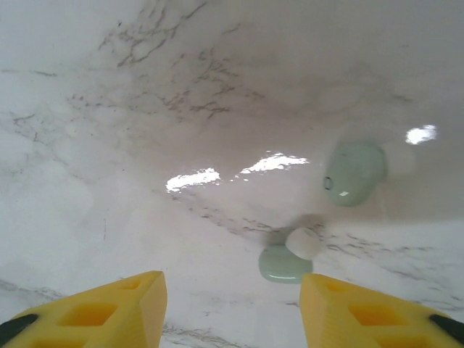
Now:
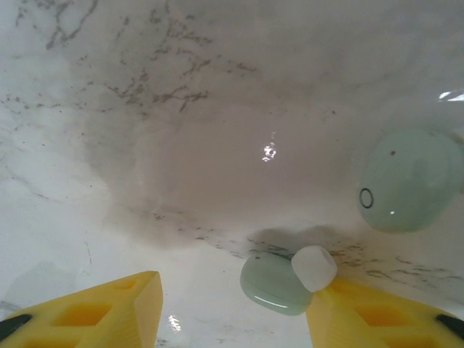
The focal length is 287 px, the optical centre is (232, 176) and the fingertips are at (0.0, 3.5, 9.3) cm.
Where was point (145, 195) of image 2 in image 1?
[167, 179]
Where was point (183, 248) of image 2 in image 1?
[189, 225]
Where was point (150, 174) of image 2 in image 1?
[175, 163]
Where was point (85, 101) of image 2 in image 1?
[137, 104]
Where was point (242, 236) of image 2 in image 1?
[239, 216]
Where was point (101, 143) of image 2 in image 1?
[142, 136]
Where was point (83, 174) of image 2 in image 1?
[119, 160]
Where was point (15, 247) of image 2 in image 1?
[34, 224]
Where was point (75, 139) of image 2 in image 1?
[120, 132]
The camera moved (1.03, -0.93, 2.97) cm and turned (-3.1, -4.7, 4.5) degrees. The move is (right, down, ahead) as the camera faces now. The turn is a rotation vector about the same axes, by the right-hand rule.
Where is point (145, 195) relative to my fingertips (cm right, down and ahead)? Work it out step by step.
Same point in image 1: (167, 179)
Lens distortion: small
With the camera's turn undone = (167, 179) rotated by (3.1, 4.7, -4.5) degrees = (191, 168)
Parallax in x = 191 - 145 = 46 px
Pixels from centre = 191 - 232 = -41 px
Depth = (focal length * move right - pixels from centre * move ahead) / parallax = (287 * 1.03 - (-41) * 2.97) / 46 = (295.61 - (-121.77)) / 46 = 417.38 / 46 = 9.1 cm
Right of the camera = (x - centre x) * depth / focal length = (145 - 232) * 9.1 / 287 = -2.8 cm
Down from the camera = (y - centre y) * depth / focal length = (195 - 176) * 9.1 / 287 = 0.6 cm
Offset = (right, down, depth) - fingertips = (-2.8, 0.6, 9.1) - (0.0, 3.5, 9.3) = (-2.8, -2.9, -0.2) cm
Between the fingers? no
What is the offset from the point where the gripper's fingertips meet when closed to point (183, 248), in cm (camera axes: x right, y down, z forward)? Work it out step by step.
Same point in image 1: (189, 225)
Lens distortion: small
With the camera's turn undone = (189, 225) rotated by (3.1, 4.7, -4.5) degrees = (216, 211)
Parallax in y = 211 - 248 = -37 px
Pixels from centre = 211 - 176 = 35 px
Depth = (focal length * move down - pixels from centre * move ahead) / parallax = (287 * (-0.93) - 35 * 2.97) / (-37) = (-266.91 - 103.95) / (-37) = -370.86 / (-37) = 10.0 cm
Right of the camera = (x - centre x) * depth / focal length = (183 - 232) * 10.0 / 287 = -1.7 cm
Down from the camera = (y - centre y) * depth / focal length = (248 - 176) * 10.0 / 287 = 2.5 cm
Offset = (right, down, depth) - fingertips = (-1.7, 2.5, 10.0) - (0.0, 3.5, 9.3) = (-1.7, -1.0, 0.7) cm
Between the fingers? maybe
